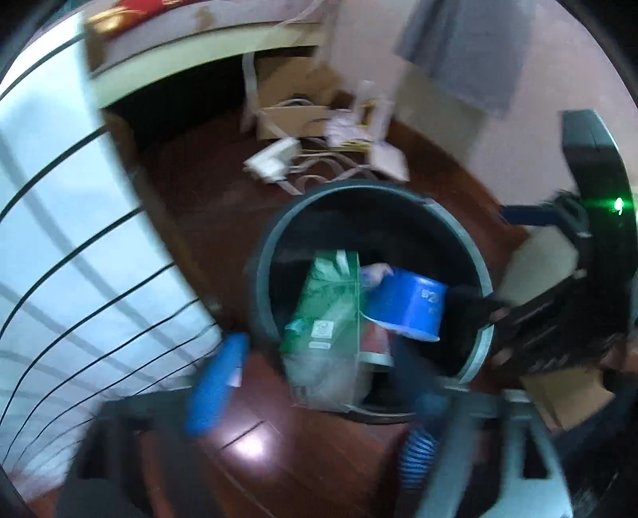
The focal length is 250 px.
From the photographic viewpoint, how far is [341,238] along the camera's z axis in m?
0.312

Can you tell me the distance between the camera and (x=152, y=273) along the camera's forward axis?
106 millimetres

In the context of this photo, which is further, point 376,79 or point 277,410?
point 376,79

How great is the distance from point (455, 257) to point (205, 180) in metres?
0.582

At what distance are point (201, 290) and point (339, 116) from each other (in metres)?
0.701

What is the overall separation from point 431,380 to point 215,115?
37.98 inches

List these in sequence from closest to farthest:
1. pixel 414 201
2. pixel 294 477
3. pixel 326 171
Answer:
pixel 414 201, pixel 294 477, pixel 326 171

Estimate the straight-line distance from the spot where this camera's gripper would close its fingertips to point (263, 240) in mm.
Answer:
108

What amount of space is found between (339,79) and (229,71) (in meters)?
0.400

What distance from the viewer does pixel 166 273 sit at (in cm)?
11.4

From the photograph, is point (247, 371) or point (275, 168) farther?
point (275, 168)

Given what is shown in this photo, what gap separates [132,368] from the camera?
0.470 feet

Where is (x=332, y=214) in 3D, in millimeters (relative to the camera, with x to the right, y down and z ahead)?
(25, -65, 272)

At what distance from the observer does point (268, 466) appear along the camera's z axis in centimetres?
30.6

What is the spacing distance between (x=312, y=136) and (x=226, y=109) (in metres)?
0.397

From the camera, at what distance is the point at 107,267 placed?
8.5 cm

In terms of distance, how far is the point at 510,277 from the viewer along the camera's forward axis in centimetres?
48.4

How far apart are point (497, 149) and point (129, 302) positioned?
31.22 inches

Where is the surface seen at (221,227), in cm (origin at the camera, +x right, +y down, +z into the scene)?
(-19.5, -9.6, 49.9)

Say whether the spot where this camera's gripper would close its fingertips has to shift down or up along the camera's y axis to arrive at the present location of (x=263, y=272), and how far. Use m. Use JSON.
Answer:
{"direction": "up", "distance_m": 0.034}

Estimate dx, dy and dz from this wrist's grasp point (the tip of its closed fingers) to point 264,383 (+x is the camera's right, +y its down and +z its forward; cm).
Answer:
(-7.8, 15.3, 24.2)

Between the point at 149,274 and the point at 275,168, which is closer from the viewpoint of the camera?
the point at 149,274

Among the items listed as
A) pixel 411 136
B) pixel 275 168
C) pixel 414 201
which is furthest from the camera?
pixel 411 136

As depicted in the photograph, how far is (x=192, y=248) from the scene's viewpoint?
471mm

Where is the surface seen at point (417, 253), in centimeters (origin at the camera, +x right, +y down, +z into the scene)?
(13.8, -2.4, 29.4)

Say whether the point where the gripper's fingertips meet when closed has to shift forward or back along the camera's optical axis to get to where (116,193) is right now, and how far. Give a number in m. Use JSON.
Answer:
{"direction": "back", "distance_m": 0.062}

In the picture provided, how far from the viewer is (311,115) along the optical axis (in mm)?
592
